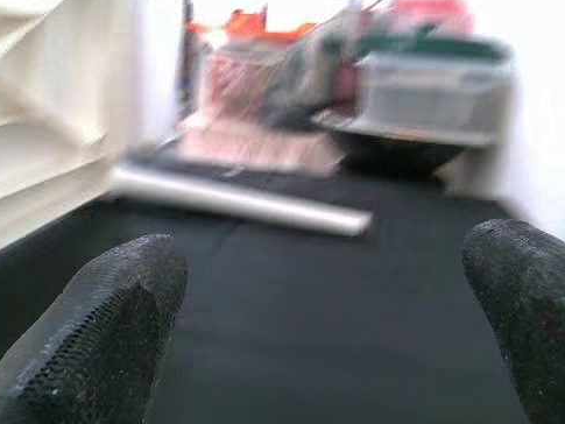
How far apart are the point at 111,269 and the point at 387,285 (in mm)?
493

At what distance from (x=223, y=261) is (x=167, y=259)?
0.48m

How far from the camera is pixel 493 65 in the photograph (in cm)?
84.5

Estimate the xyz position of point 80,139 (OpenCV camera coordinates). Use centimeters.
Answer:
(-21.4, -7.7, 50.1)

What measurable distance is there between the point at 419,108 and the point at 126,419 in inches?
35.42

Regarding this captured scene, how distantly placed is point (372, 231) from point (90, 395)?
651mm

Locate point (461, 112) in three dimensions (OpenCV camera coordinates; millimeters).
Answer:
(337, -187, 878)

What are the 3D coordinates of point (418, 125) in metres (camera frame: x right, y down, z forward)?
(0.263, -0.167, 0.903)

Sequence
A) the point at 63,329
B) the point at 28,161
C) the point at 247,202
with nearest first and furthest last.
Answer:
the point at 63,329 < the point at 28,161 < the point at 247,202

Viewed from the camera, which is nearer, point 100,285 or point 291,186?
point 100,285

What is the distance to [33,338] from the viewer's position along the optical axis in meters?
0.06

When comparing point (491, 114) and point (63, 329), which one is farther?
point (491, 114)

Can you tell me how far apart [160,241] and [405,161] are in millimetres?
908

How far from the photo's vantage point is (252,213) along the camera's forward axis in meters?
0.69

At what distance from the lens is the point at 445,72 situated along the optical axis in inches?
34.01

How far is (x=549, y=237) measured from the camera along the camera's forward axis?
8.4 centimetres

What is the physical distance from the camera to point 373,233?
686 millimetres

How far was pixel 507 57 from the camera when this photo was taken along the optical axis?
84.5 centimetres

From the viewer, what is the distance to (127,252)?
85 millimetres

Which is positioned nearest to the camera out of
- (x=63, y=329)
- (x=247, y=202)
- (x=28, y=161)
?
(x=63, y=329)

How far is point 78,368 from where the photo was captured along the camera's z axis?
0.06 m

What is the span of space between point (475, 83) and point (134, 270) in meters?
0.90
